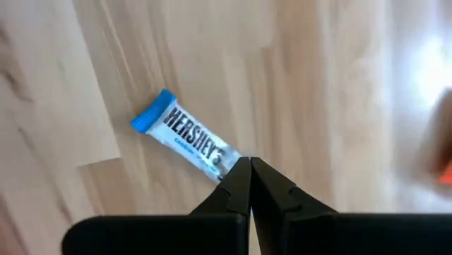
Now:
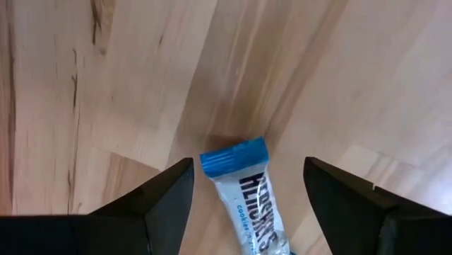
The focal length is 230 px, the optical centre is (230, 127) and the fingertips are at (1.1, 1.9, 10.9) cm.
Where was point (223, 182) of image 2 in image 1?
[154, 129]
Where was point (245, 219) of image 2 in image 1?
[186, 146]
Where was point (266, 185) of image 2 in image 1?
[185, 115]
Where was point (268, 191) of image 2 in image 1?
[189, 119]
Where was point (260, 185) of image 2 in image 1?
[180, 116]
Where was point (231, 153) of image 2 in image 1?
[150, 109]
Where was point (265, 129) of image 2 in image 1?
[163, 82]
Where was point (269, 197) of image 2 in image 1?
[193, 122]
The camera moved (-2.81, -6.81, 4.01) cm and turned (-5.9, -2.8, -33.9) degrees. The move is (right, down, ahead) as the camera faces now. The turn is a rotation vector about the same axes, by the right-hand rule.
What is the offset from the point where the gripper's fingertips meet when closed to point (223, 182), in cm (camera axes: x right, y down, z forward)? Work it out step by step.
Same point in image 1: (154, 129)
Lens distortion: small
Corrected for the turn = (154, 129) rotated by (5.9, 2.8, 33.9) degrees = (183, 67)
Parallax in y = 67 - 182 = -115 px
Pixels from centre = 67 - 127 = -60 px
Depth = (focal length * move down - pixels from centre * move ahead) / parallax = (230 * (-6.81) - (-60) * 4.01) / (-115) = (-1566.3 - (-240.6)) / (-115) = -1325.7 / (-115) = 11.5 cm
Right of the camera = (x - centre x) * depth / focal length = (223 - 230) * 11.5 / 230 = -0.3 cm
Down from the camera = (y - centre y) * depth / focal length = (182 - 127) * 11.5 / 230 = 2.8 cm
From the fingertips = (right, down, depth) - fingertips = (-0.3, 2.8, 11.5) - (1.1, 1.9, 10.9) = (-1.4, 0.9, 0.6) cm
Would closing now pinch that exact spot? maybe
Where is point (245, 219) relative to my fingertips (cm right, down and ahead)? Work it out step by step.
Same point in image 1: (186, 146)
Lens distortion: small
Corrected for the turn = (186, 146) rotated by (5.9, 2.8, 33.9) degrees = (201, 99)
Parallax in y = 99 - 219 = -120 px
Pixels from centre = 99 - 127 = -28 px
Depth = (focal length * move down - pixels from centre * move ahead) / parallax = (230 * (-6.81) - (-28) * 4.01) / (-120) = (-1566.3 - (-112.28)) / (-120) = -1454.02 / (-120) = 12.1 cm
Right of the camera = (x - centre x) * depth / focal length = (245 - 230) * 12.1 / 230 = 0.8 cm
Down from the camera = (y - centre y) * depth / focal length = (219 - 127) * 12.1 / 230 = 4.8 cm
From the fingertips = (right, down, depth) - fingertips = (0.8, 4.8, 12.1) - (1.1, 1.9, 10.9) = (-0.3, 2.9, 1.2) cm
Would closing now pinch that exact spot? no
